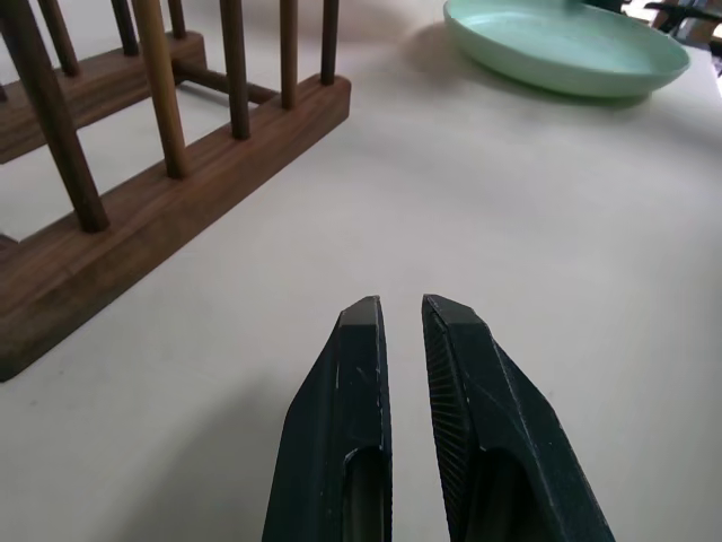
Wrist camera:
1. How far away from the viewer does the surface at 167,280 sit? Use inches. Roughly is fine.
6
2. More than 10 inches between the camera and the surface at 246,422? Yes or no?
No.
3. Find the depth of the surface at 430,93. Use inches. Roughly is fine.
12
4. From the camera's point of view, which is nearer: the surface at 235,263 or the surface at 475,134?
surface at 235,263
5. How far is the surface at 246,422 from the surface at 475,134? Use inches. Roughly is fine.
8
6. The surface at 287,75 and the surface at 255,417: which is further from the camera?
surface at 287,75
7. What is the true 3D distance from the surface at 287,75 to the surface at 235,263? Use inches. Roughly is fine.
4
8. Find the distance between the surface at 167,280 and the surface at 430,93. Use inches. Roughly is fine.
9
